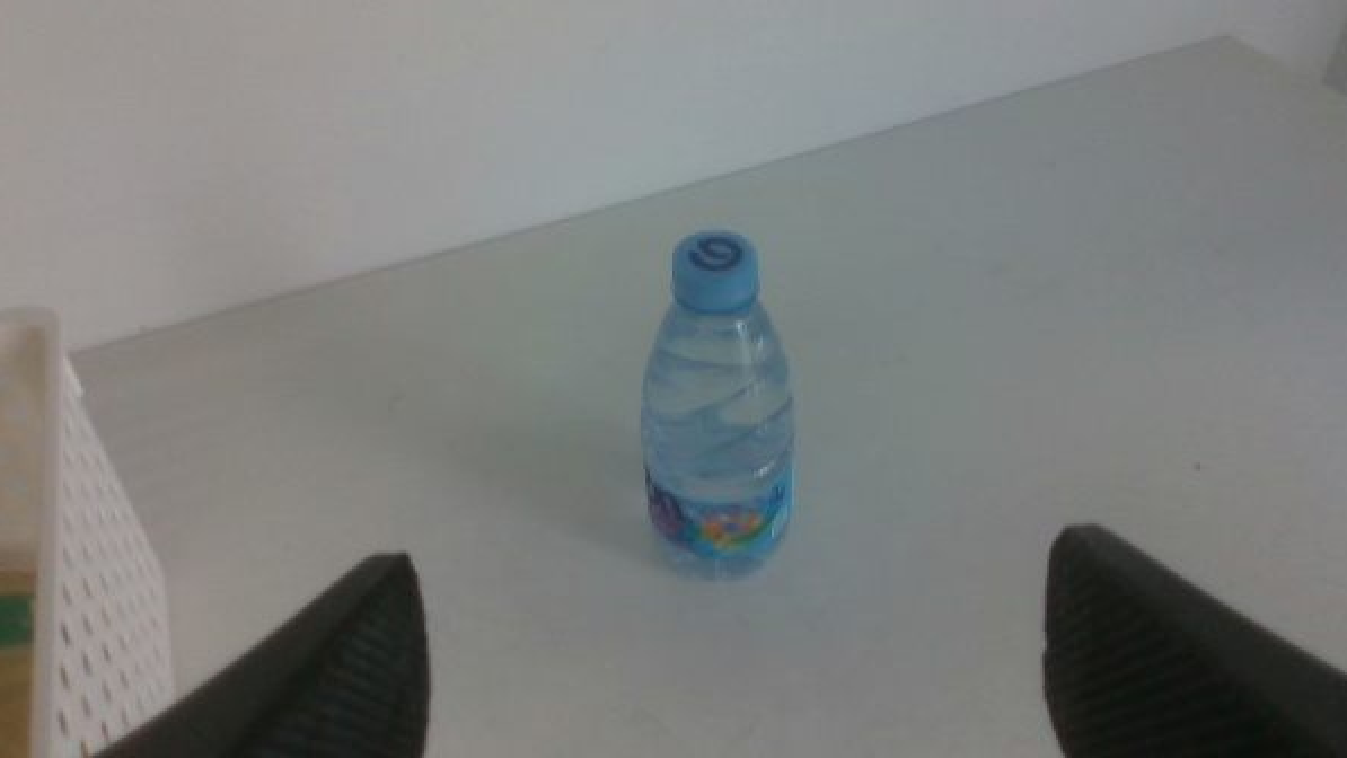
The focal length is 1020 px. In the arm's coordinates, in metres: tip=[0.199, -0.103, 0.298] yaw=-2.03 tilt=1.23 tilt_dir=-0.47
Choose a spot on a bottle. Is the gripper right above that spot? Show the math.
Bottle: at (723, 407)
Spot straight below the gripper: below the image
Gap right in the image ≈ 0.004 m
Gap up in the image ≈ 0.222 m
Image right, in the arm's axes = (cos(yaw), sin(yaw)) = (cos(-2.03), sin(-2.03)) = (-0.443, -0.896)
Image up, in the arm's axes = (-sin(yaw), cos(yaw)) = (0.896, -0.443)
Move = gap right × image right + gap up × image up = 0.004 × (-0.443, -0.896) + 0.222 × (0.896, -0.443) = (0.197, -0.102) m
Goal = tip + move = (0.199, -0.103) + (0.197, -0.102) = (0.396, -0.205) m
Length of the move = √(0.197² + (-0.102)²) = 0.222 m
Lined up (within 0.02 m)? 0.222 ≥ 0.02, so no
